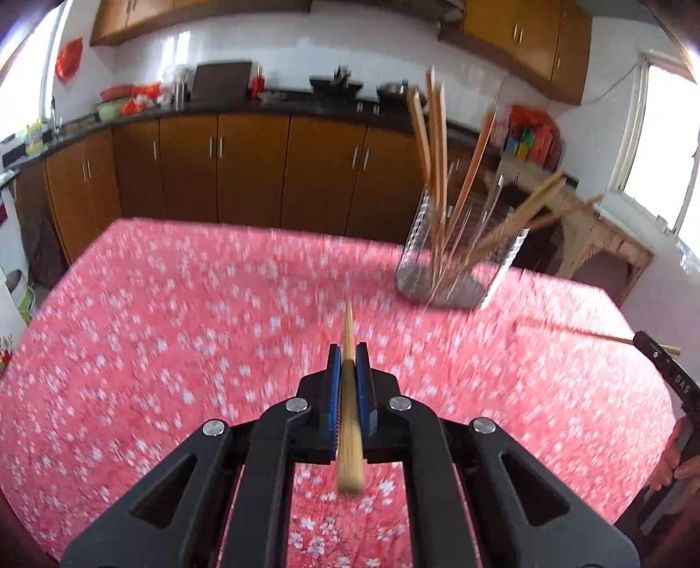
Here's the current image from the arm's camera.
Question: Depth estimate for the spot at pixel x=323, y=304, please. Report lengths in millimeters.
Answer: Estimated at 309 mm.

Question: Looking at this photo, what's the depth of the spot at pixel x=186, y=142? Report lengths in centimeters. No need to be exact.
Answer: It's roughly 111 cm from the lens.

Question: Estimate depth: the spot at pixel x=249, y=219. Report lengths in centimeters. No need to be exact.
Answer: That's 148 cm.

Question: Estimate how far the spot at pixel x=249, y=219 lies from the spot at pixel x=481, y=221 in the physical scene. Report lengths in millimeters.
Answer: ~1425 mm

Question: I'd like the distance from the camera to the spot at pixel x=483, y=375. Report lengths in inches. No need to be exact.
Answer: Estimated at 10 in.

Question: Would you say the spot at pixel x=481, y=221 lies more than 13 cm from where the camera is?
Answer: Yes

